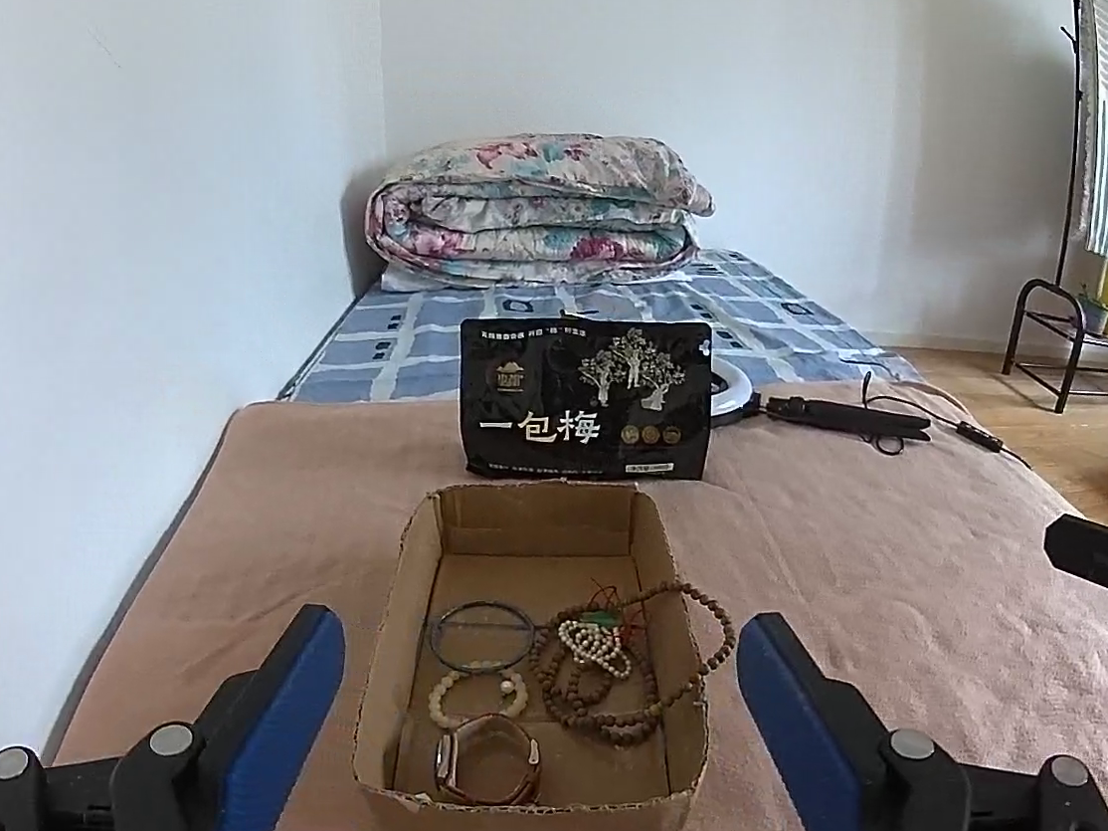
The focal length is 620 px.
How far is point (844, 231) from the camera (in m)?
1.736
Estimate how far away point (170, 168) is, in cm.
50.4
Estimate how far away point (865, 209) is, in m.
1.697
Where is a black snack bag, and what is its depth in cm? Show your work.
Position in the image: (557, 395)
Endpoints: (460, 396), (709, 400)
Apparent span = sqrt((709 - 460)^2 + (400 - 396)^2) = 249 px
Real span ≈ 23.4 cm
Distance = focal length * real span / apparent span = 620 * 23.4 / 249 = 58.3 cm
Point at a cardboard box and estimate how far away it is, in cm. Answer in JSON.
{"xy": [534, 547], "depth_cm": 48.5}
